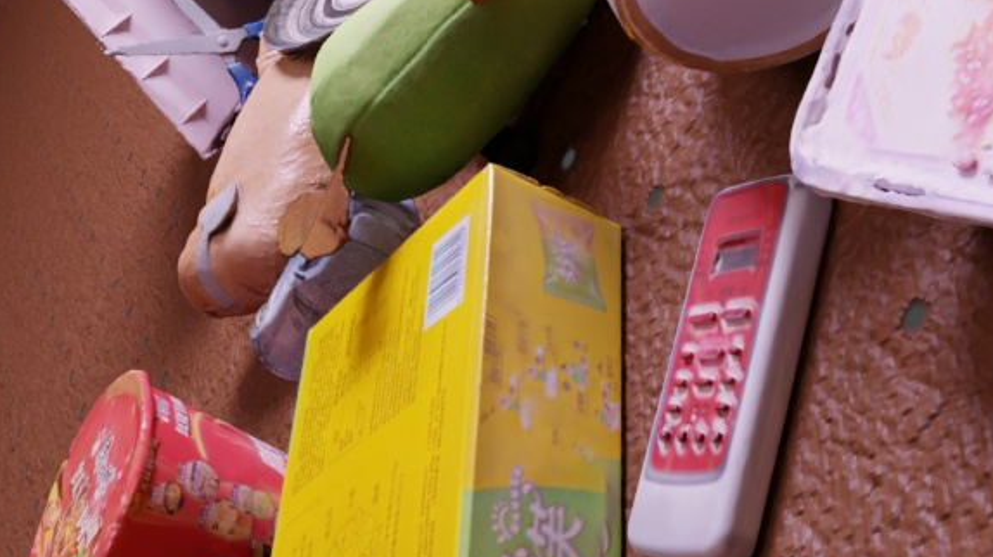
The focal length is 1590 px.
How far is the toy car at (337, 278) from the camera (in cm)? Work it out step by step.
Edges: (409, 200), (272, 374)
Real size ≈ 11.7 cm
Apparent size = √((409 - 272)² + (374 - 200)²) = 221 px
Depth = focal length × real size / apparent size = 1590 × 11.7 / 221 = 84.2 cm
